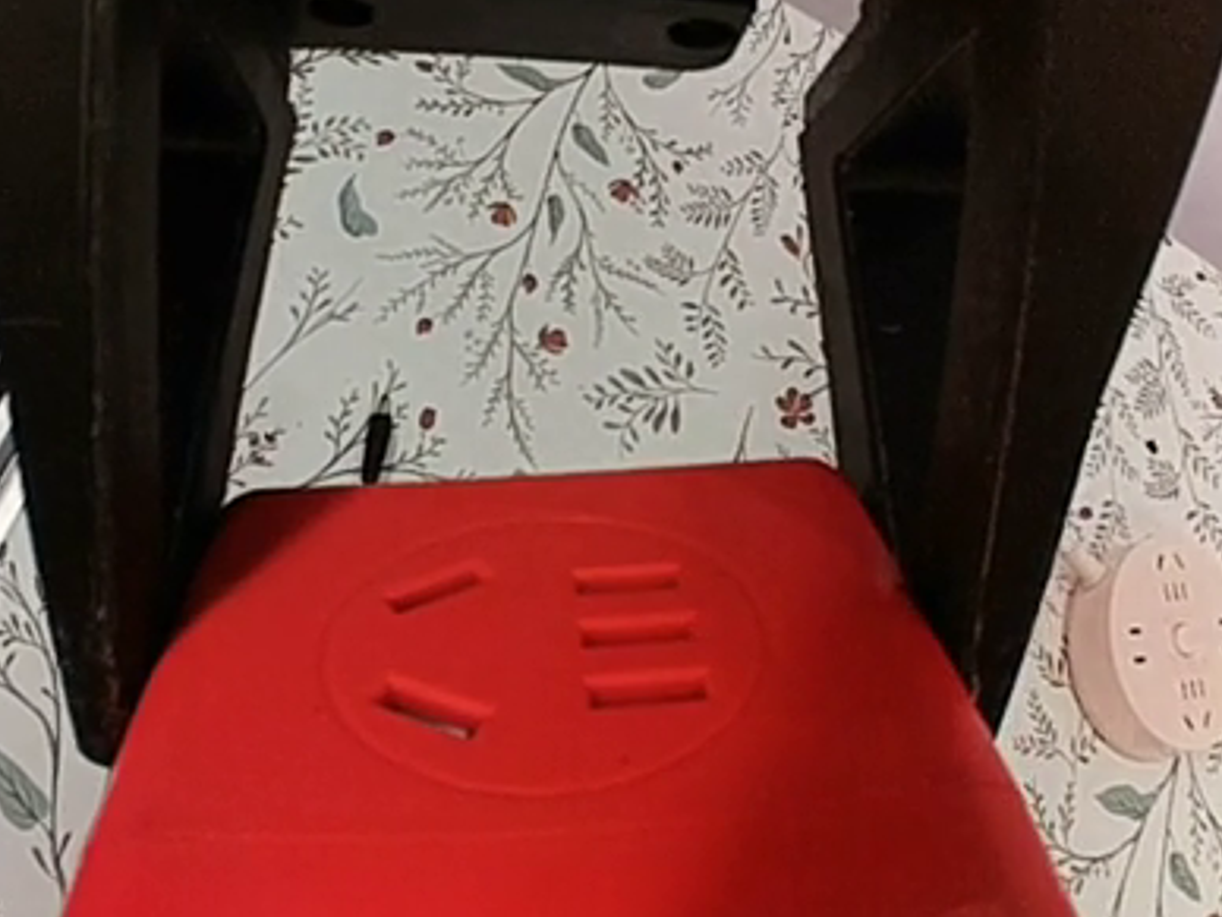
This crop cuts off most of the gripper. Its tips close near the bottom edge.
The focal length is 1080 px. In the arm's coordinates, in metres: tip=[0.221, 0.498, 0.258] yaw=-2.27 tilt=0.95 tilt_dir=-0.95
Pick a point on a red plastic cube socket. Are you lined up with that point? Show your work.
Red plastic cube socket: at (536, 795)
Where the gripper would land if lowered straight down: (572, 910)
Gap right in the image ≈ -0.015 m
Gap up in the image ≈ 0.008 m
Image right, in the arm's axes = (cos(yaw), sin(yaw)) = (cos(-2.27), sin(-2.27)) = (-0.644, -0.765)
Image up, in the arm's axes = (-sin(yaw), cos(yaw)) = (0.765, -0.644)
Move = gap right * image right + gap up * image up = -0.015 * (-0.644, -0.765) + 0.008 * (0.765, -0.644) = (0.016, 0.006) m
Target = tip + move = (0.221, 0.498) + (0.016, 0.006) = (0.237, 0.504) m
Distance to move = sqrt(0.016^2 + 0.006^2) = 0.017 m
Lined up (within 0.02 m)? 0.017 < 0.02, so yes
